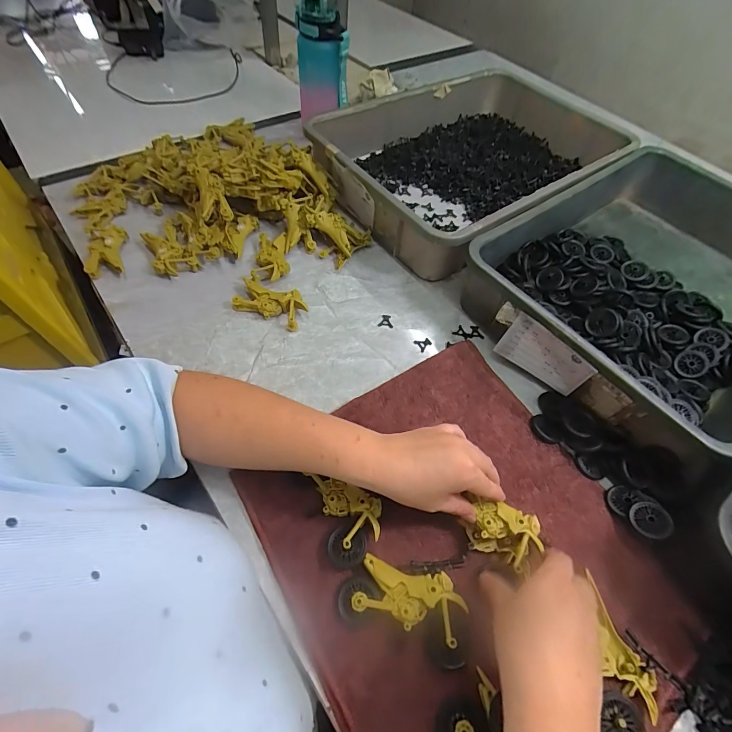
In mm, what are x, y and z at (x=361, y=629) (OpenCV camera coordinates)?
(-4, 230, 322)

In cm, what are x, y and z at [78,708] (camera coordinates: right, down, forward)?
(-12.7, 15.1, 16.4)

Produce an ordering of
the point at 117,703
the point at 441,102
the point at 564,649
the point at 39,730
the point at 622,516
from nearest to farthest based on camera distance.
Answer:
the point at 39,730, the point at 117,703, the point at 564,649, the point at 622,516, the point at 441,102

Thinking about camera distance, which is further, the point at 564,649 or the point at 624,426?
the point at 624,426

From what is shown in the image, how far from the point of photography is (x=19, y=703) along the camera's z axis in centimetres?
15.0

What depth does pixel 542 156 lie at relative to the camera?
29.91 inches

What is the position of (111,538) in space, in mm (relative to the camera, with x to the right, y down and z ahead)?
(-153, 104, 222)

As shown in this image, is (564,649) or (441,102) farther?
(441,102)

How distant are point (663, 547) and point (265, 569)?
40.0cm

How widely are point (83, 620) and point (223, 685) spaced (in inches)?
3.63

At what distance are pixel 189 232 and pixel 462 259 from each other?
423 mm

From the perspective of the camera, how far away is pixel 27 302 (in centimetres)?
38.8

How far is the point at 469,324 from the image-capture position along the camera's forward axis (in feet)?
1.771

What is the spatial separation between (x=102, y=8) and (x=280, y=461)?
5.749 ft

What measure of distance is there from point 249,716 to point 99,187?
0.765m

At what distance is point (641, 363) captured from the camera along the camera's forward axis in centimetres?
48.5

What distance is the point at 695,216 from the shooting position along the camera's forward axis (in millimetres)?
669

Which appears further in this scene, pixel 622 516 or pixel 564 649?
pixel 622 516

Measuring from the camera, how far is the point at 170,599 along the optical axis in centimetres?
22.6

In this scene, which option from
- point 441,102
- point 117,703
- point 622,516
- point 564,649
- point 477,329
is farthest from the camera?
point 441,102

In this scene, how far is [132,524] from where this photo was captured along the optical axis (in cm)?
24.0

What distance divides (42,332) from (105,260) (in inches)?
6.35

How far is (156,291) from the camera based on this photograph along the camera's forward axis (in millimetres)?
532
